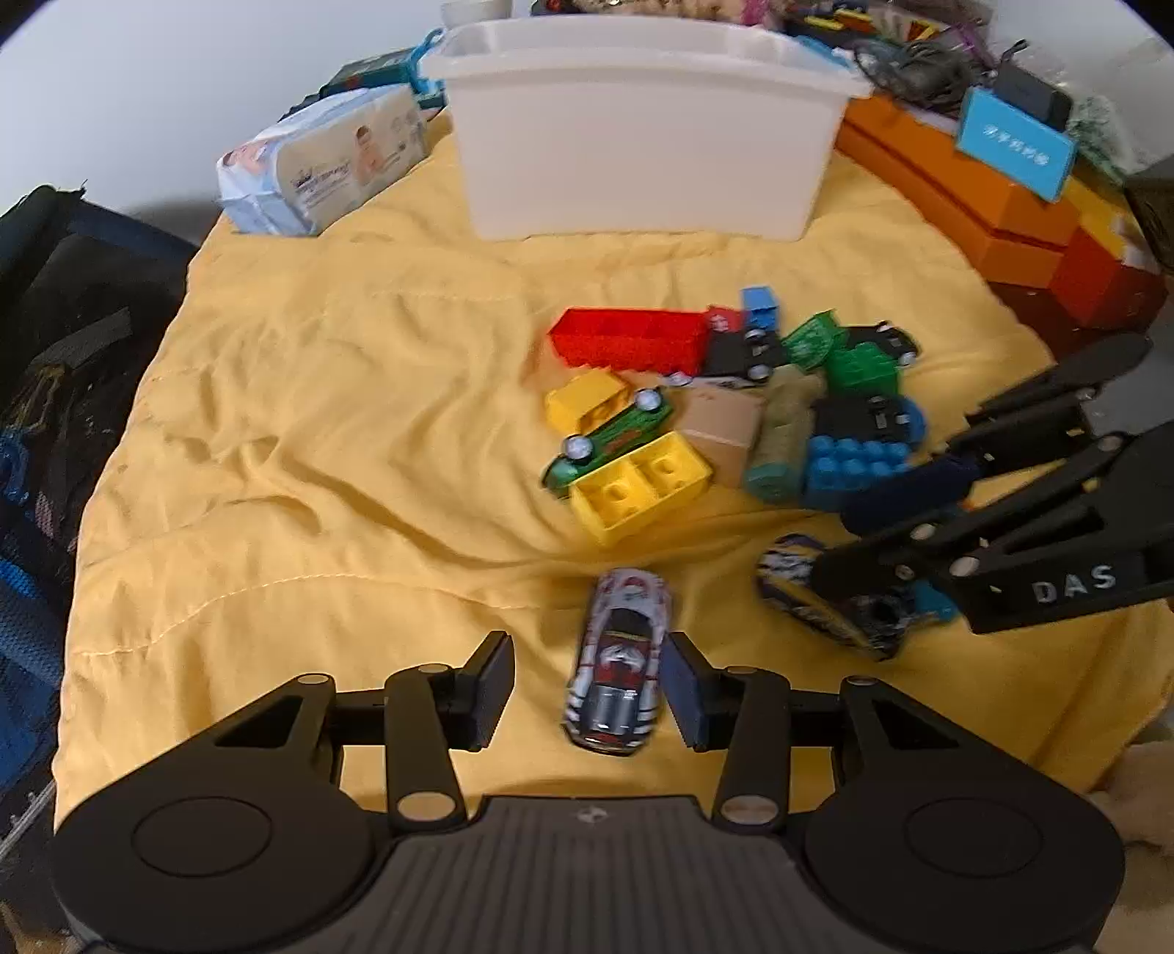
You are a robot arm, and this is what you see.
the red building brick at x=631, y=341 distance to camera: 24 cm
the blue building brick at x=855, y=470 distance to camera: 20 cm
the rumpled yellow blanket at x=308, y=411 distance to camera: 25 cm
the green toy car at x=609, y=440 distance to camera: 21 cm
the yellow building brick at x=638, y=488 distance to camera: 21 cm
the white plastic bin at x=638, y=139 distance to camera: 27 cm
